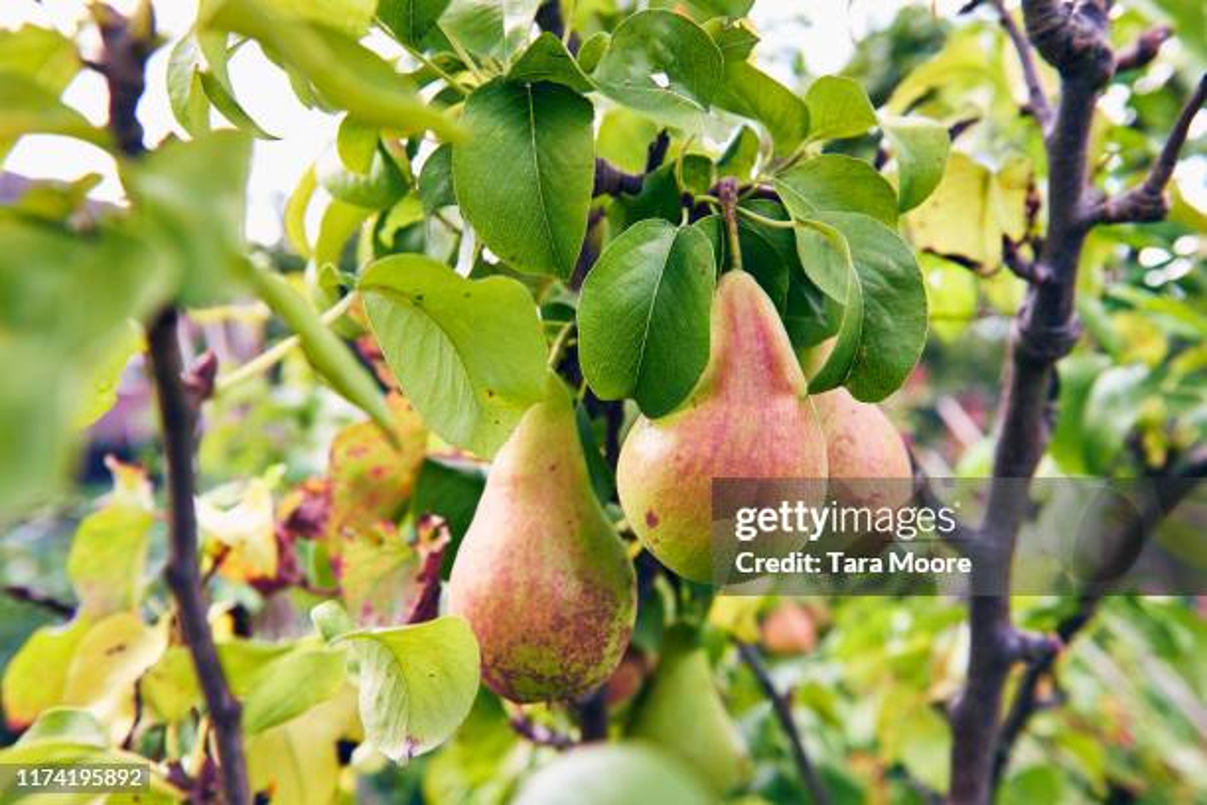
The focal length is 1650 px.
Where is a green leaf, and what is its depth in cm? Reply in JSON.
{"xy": [527, 172], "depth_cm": 52.0}
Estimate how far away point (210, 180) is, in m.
0.359
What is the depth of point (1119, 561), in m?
0.822
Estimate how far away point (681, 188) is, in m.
0.561
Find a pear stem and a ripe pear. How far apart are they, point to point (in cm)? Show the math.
Pear stem: pixel (730, 216), depth ≈ 55.2 cm
Ripe pear: pixel (545, 565), depth ≈ 55.4 cm
Offset in the image plane ≈ 13.3 cm
Depth offset = 55.4 - 55.2 = 0.2 cm
Total distance = √(offset in the image plane² + depth offset²) = √(13.3² + 0.2²) = 13.3 cm
